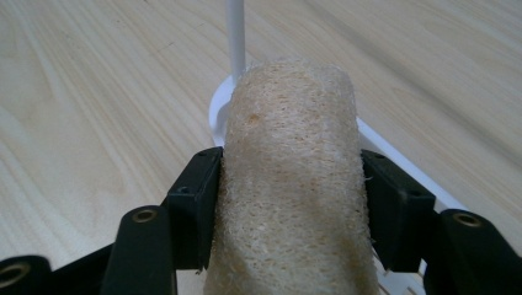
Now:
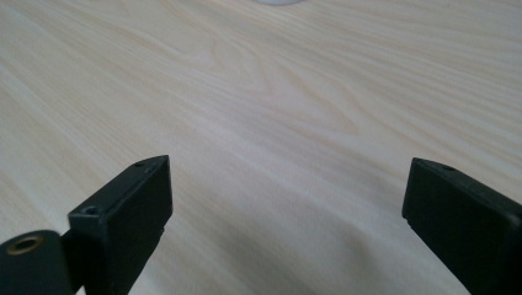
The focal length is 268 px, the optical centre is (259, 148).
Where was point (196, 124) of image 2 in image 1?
out of view
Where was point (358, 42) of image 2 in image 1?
out of view
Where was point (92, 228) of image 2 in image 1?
on the gripper
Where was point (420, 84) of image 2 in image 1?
out of view
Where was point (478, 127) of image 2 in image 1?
out of view
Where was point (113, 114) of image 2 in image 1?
out of view
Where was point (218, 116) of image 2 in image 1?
out of view
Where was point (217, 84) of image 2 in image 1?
out of view
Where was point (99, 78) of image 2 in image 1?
out of view
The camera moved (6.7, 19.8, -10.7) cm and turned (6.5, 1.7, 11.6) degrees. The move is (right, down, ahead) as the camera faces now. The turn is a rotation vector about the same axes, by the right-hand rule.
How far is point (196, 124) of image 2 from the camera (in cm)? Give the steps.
Match in image 1: out of view, so can't triangulate
Estimated depth ≈ 15.5 cm
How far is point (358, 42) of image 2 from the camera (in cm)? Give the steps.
Match in image 1: out of view, so can't triangulate
Estimated depth ≈ 18.6 cm
